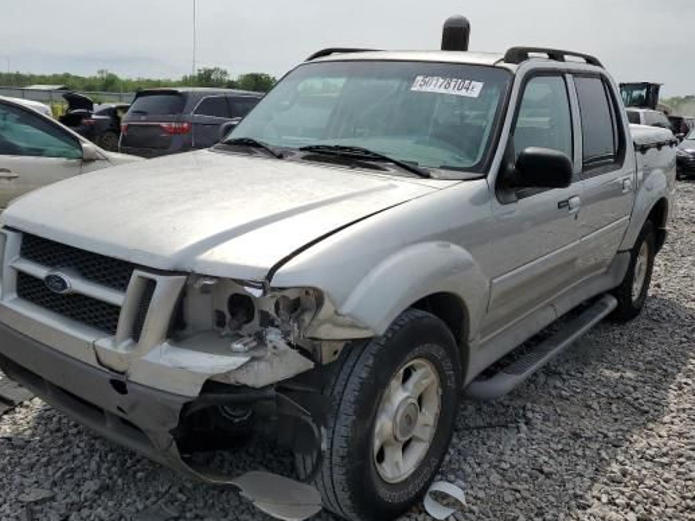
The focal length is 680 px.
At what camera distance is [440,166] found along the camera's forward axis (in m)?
3.16

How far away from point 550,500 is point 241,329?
5.50 feet

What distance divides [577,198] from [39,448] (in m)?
3.03

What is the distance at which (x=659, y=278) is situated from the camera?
705 centimetres

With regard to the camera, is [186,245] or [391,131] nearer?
[186,245]

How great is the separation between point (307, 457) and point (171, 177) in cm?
146

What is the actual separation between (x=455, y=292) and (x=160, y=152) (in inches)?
322

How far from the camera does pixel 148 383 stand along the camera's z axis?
7.08 feet

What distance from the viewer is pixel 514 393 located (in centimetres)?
406

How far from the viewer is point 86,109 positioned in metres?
15.0

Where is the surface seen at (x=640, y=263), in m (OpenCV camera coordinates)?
(2.27, 0.02, 5.36)

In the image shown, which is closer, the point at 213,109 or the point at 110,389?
the point at 110,389

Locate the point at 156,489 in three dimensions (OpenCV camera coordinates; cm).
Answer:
(-81, 98, 284)

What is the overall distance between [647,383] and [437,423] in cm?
215

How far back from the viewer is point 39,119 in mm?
5601

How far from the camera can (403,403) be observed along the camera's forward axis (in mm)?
2610

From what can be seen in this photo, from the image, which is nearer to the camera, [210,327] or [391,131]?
[210,327]

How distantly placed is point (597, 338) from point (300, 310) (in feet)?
11.6

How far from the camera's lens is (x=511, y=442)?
11.4 feet

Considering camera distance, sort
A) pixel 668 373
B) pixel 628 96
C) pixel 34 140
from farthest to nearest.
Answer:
pixel 628 96 > pixel 34 140 > pixel 668 373

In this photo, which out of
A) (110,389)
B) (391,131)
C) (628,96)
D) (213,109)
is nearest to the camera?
(110,389)

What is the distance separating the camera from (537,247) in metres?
3.44

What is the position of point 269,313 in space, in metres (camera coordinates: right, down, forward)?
(-0.26, 0.17, 2.23)
